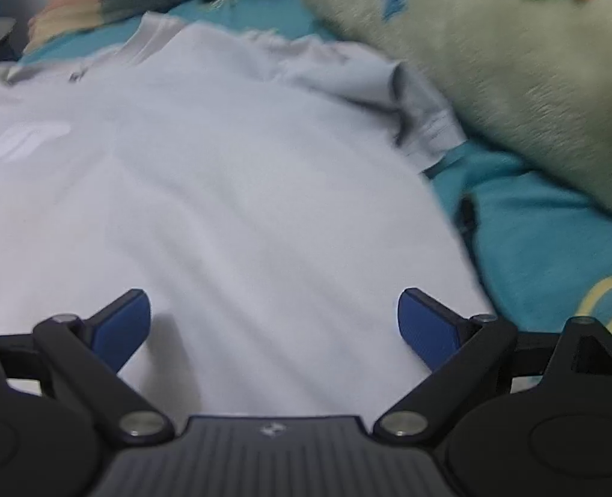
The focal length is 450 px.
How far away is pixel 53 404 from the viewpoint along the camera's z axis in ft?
0.188

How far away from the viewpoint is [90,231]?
21.8 centimetres

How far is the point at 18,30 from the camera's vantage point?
0.993 metres

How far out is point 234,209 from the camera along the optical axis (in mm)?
222

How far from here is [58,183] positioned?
253 millimetres

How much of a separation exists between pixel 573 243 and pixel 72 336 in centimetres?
23.6

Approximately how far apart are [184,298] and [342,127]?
140 mm

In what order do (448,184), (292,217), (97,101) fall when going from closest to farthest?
(292,217), (448,184), (97,101)

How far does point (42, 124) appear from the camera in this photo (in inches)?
12.67

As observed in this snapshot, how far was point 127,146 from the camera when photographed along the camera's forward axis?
0.276 m

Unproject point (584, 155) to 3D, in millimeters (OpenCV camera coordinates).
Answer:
(152, -45, 205)

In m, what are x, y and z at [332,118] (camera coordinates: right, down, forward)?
(0.017, -0.078, 0.261)

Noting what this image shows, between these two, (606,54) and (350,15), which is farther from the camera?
(350,15)

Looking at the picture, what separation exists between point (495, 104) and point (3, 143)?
1.247 ft

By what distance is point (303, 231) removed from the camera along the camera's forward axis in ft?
0.688

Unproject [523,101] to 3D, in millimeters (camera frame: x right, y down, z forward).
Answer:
(127, -80, 226)

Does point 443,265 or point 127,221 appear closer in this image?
point 443,265

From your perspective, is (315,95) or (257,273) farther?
(315,95)

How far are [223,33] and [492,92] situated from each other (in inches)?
9.69

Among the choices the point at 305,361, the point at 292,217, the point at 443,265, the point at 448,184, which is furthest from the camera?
the point at 448,184

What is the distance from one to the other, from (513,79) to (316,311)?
0.572 feet

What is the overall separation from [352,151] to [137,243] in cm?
12.6

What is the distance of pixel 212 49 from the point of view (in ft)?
1.200
